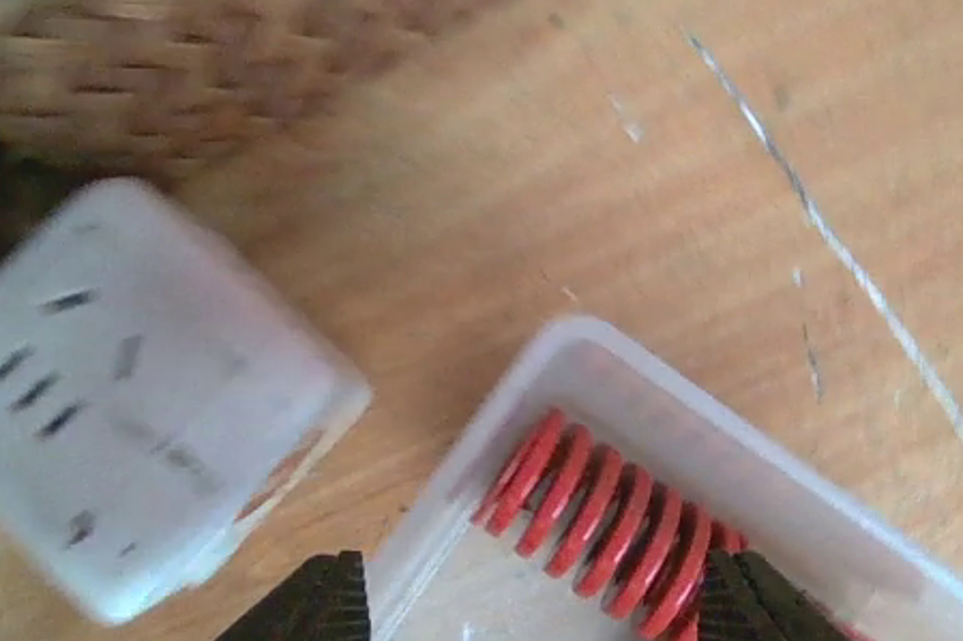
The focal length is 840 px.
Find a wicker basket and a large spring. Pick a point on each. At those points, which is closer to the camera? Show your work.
Wicker basket: pixel (215, 9), depth ≈ 14.2 cm
Large spring: pixel (633, 539), depth ≈ 16.3 cm
Depths: 14.2 < 16.3
Answer: wicker basket
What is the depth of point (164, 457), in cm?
13.6
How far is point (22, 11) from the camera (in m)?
0.119
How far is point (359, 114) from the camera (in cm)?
20.5
